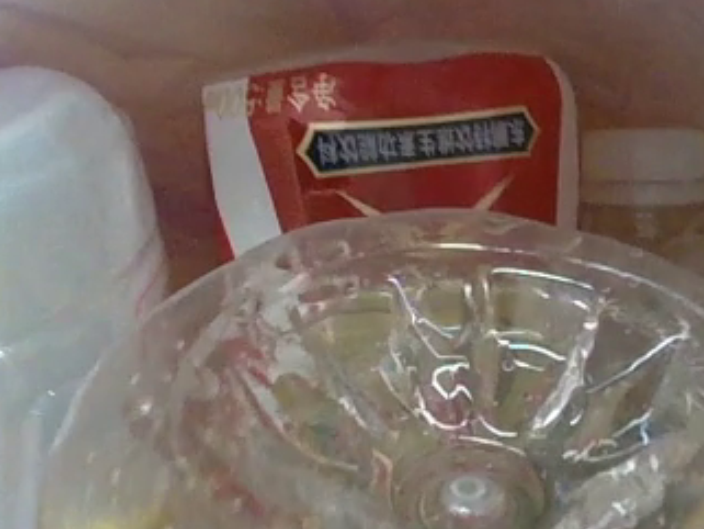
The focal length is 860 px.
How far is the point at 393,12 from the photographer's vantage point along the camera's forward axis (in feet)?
0.52

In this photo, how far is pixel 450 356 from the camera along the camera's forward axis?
0.300ft

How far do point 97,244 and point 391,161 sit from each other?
0.152ft

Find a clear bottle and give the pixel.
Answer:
(463, 481)

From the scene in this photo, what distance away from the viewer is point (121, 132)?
0.13 m

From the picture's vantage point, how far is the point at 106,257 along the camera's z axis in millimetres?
126

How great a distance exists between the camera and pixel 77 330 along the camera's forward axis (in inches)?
4.96

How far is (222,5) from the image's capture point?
0.15 m

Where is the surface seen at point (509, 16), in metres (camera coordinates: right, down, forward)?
(0.029, -0.046, 0.154)

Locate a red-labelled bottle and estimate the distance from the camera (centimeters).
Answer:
(398,141), 13.8 centimeters

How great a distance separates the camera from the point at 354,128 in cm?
13.7

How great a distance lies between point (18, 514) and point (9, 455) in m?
0.01

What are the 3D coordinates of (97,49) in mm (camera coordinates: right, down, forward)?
(-46, -39, 158)

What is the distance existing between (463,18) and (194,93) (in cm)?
5.5

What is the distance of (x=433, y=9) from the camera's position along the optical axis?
156mm
